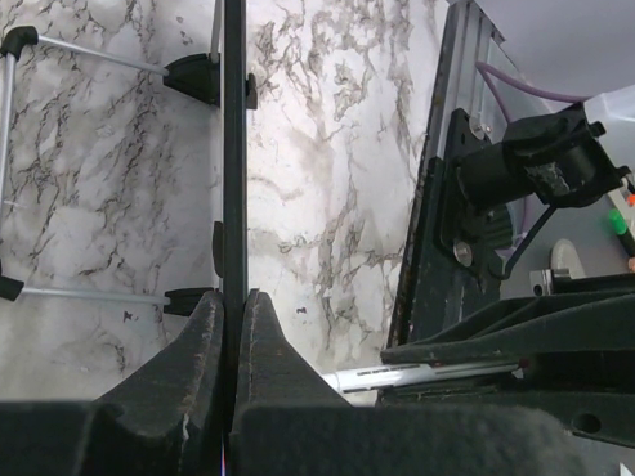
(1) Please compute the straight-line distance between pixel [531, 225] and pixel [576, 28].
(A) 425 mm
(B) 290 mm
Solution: B
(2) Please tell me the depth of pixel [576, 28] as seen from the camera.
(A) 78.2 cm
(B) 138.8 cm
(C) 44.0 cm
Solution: A
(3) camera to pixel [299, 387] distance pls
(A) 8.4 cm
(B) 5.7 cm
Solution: A
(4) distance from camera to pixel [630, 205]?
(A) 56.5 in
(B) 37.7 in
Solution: B
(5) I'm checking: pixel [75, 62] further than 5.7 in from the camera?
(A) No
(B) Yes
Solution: B
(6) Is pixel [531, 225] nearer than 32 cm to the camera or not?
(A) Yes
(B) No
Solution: B
